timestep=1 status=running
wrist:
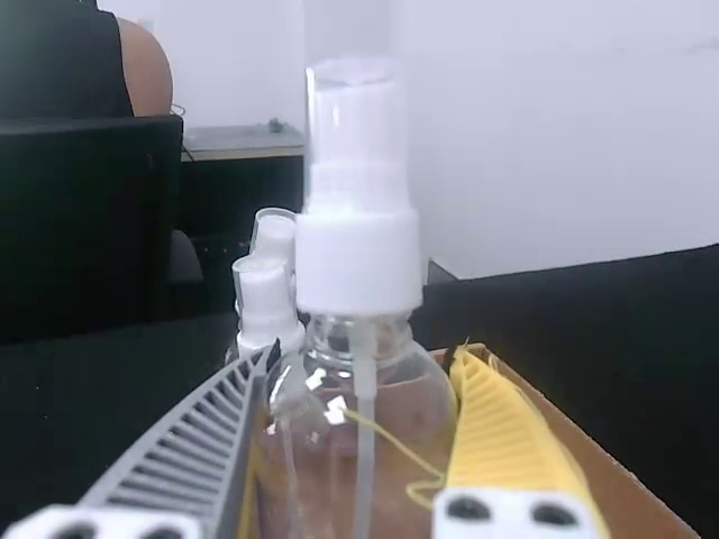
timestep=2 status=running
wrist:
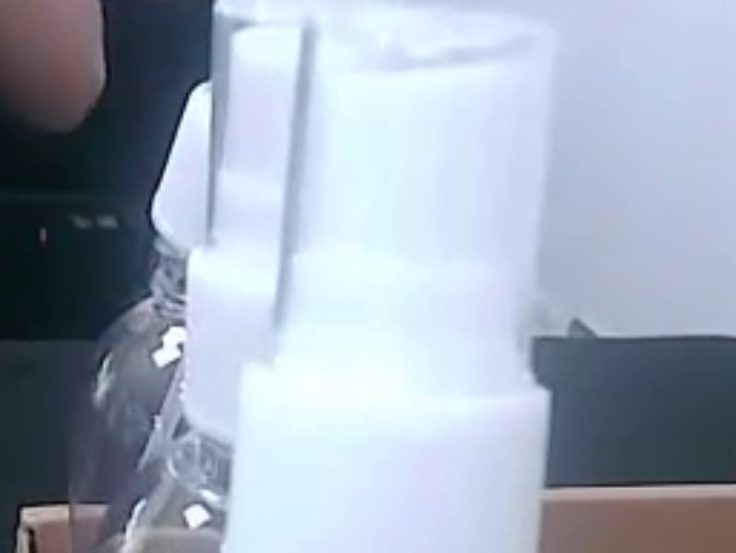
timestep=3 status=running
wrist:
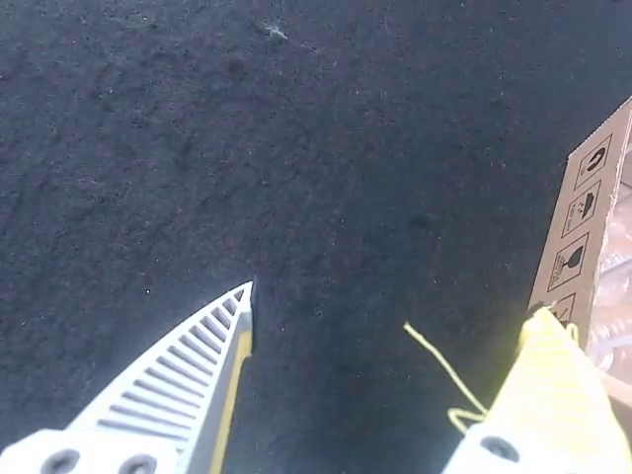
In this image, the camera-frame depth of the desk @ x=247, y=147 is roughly 23.2 cm.
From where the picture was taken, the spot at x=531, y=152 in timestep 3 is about 25.8 cm away.
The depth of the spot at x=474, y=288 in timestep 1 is 51.5 cm.
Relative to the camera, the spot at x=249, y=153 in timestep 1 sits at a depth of 148.0 cm.
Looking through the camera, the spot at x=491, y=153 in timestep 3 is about 25.4 cm away.
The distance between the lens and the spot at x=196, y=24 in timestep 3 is 26.1 cm.
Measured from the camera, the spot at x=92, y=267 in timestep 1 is 57.9 cm away.
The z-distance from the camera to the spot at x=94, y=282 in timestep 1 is 59.1 cm.
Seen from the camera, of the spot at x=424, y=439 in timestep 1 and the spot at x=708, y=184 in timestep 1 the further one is the spot at x=708, y=184 in timestep 1.
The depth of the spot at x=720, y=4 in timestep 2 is 98.2 cm.
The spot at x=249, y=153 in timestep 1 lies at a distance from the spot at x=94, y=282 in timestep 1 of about 95.1 cm.
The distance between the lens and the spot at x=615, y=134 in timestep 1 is 67.7 cm.
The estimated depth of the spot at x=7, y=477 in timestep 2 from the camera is 34.8 cm.
